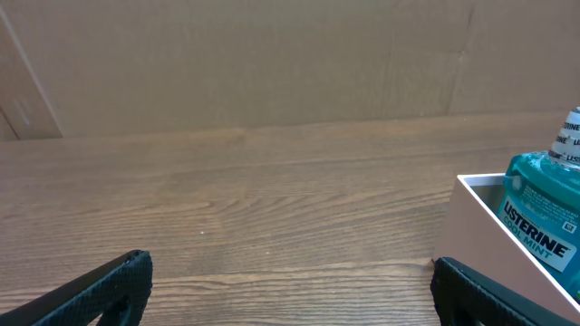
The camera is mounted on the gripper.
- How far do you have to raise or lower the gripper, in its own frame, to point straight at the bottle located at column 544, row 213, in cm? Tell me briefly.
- Shift 4.3cm down.
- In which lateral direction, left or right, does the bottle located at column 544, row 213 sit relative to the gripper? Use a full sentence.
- To grasp the bottle located at column 544, row 213, the jaws have to slide right.
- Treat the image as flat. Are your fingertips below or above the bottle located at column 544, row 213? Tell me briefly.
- In the image, the fingertips are below the bottle located at column 544, row 213.
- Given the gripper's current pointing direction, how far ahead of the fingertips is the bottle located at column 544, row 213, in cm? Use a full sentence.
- For the fingertips to be even with the bottle located at column 544, row 213, the arm must advance 9.0cm.
